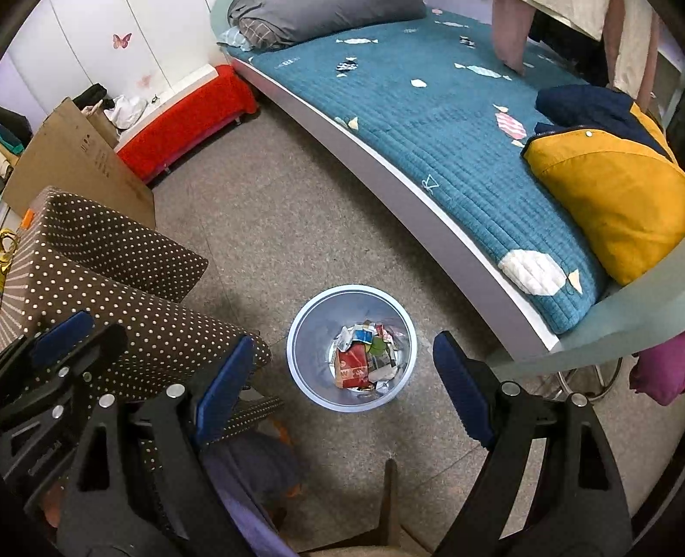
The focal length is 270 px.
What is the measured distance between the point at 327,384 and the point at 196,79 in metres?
1.501

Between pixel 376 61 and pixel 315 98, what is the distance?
26.8 centimetres

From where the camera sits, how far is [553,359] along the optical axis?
0.281 m

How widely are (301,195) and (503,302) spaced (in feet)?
2.698

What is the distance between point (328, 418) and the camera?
0.673 meters

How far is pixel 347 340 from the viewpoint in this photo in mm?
689

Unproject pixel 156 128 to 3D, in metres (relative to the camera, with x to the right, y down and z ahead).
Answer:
(-0.948, -0.742, 0.945)

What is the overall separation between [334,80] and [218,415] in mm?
774

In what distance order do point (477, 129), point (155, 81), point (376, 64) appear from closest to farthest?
point (477, 129) → point (376, 64) → point (155, 81)

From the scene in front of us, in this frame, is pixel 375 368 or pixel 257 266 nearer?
pixel 375 368

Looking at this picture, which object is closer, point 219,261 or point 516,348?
point 516,348

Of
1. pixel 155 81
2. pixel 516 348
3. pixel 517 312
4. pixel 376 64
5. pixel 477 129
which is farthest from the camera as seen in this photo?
pixel 155 81

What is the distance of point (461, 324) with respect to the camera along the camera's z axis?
0.712 m

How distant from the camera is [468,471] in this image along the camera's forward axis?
545 mm

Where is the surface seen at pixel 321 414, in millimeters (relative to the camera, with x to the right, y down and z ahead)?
(-60, 380, 680)

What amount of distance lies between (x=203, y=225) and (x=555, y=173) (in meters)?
1.170

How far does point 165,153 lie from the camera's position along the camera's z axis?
1094 millimetres

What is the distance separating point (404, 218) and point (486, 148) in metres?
0.221

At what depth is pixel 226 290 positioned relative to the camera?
34.48 inches

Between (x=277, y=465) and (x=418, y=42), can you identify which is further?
(x=418, y=42)

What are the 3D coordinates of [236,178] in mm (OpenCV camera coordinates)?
(-480, -445, 1086)

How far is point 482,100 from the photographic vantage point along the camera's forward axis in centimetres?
46.4

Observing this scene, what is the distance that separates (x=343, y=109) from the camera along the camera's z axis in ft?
1.673
